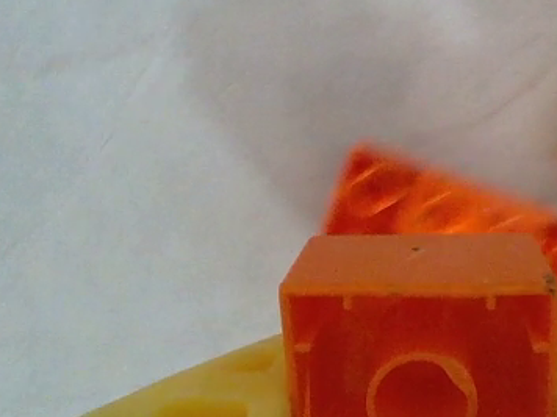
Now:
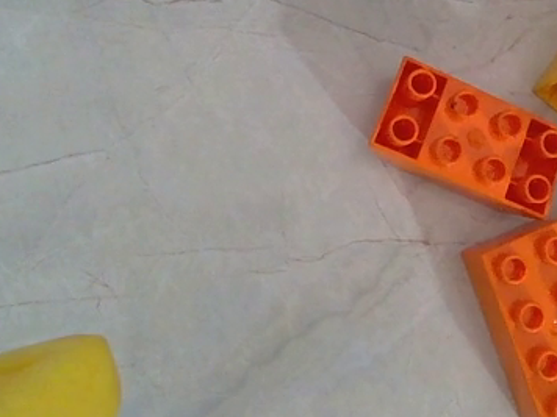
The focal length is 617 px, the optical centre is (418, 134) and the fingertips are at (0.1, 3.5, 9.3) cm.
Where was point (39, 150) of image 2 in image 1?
out of view
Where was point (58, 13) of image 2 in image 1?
out of view
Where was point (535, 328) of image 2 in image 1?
out of view
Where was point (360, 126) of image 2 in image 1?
[302, 226]
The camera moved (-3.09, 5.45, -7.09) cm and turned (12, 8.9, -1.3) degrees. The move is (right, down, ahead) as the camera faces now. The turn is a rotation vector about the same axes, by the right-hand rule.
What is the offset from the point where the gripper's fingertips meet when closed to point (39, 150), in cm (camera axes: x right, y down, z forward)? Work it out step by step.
In image 1: out of view, so can't triangulate
Estimated depth ≈ 18.3 cm
Right of the camera ≈ -11.4 cm
Down from the camera ≈ 0.5 cm
Offset = (right, down, depth) - fingertips = (-11.4, 0.5, 18.3) - (0.1, 3.5, 9.3) = (-11.5, -3.0, 9.0) cm
Between the fingers? no
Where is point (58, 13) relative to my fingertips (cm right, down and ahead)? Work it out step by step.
In image 1: out of view, so can't triangulate
Estimated depth ≈ 19.0 cm
Right of the camera = (x - centre x) × depth / focal length = (58 - 418) × 19.0 / 617 = -11.1 cm
Down from the camera = (y - centre y) × depth / focal length = (13 - 134) × 19.0 / 617 = -3.7 cm
Offset = (right, down, depth) - fingertips = (-11.1, -3.7, 19.0) - (0.1, 3.5, 9.3) = (-11.2, -7.2, 9.7) cm
Between the fingers? no
